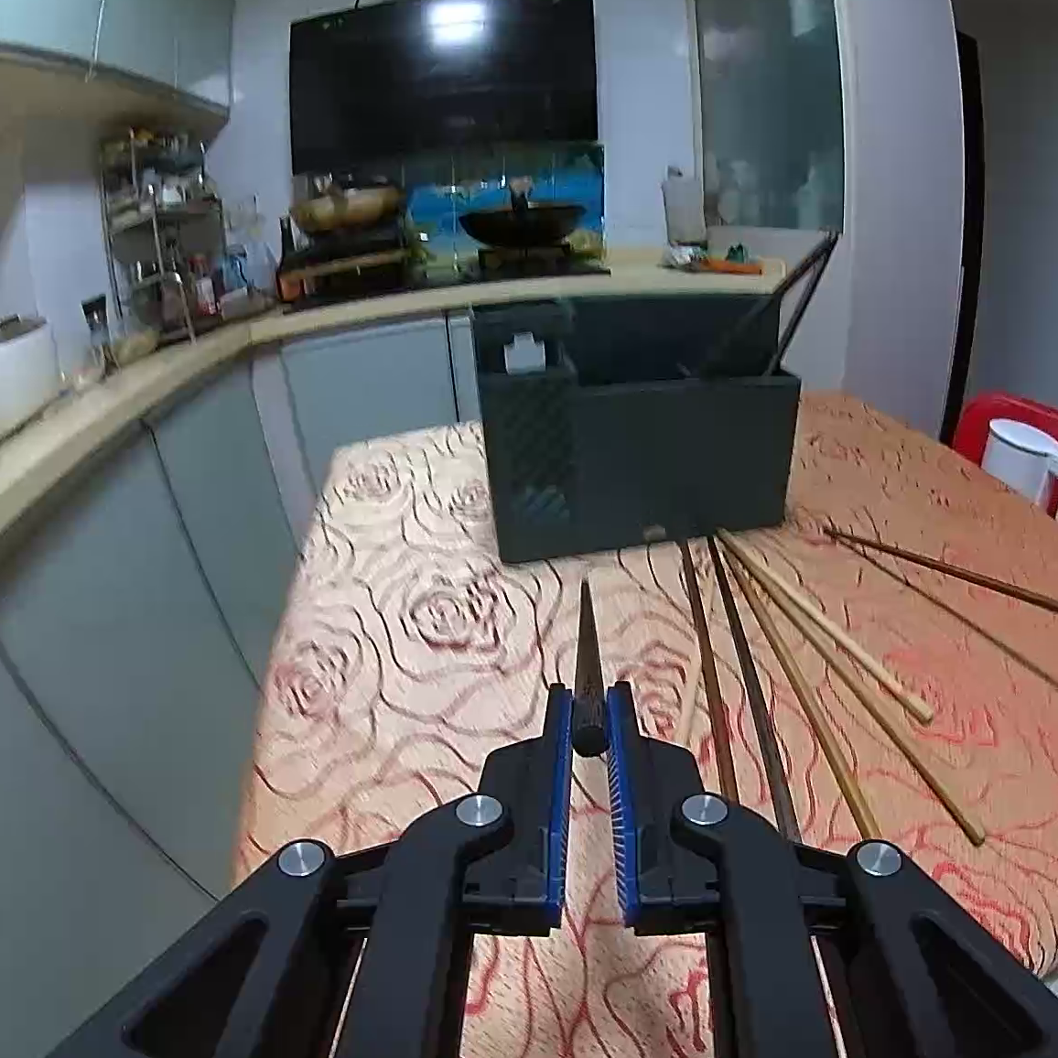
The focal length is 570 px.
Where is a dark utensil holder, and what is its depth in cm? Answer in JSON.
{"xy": [609, 450], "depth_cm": 34.4}
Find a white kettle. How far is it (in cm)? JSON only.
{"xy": [1027, 458], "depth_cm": 64.4}
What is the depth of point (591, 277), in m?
1.09
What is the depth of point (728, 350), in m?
0.36
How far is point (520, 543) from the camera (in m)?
0.37
